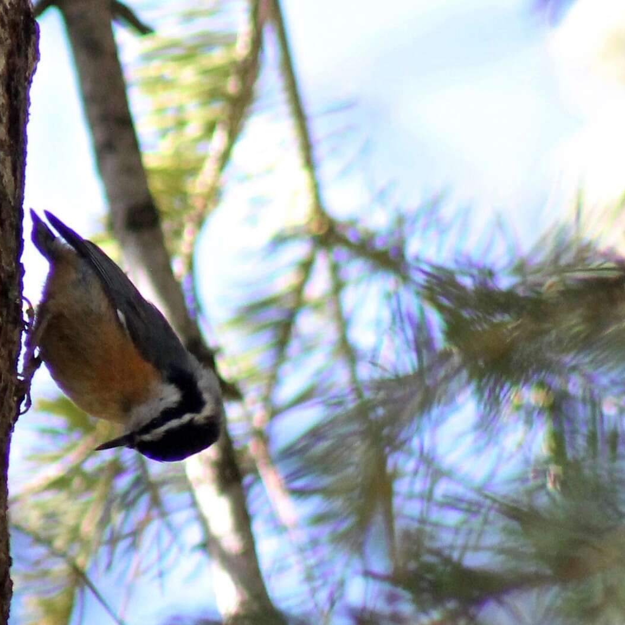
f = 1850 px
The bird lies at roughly 0.67 meters from the camera.
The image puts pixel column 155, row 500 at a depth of 0.59 meters.
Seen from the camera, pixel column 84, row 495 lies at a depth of 0.61 meters.
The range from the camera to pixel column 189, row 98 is 0.62 meters.
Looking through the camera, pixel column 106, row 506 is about 0.60 meters away.
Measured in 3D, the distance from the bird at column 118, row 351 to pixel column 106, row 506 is 0.09 meters.
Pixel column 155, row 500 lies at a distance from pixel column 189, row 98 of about 0.14 meters.
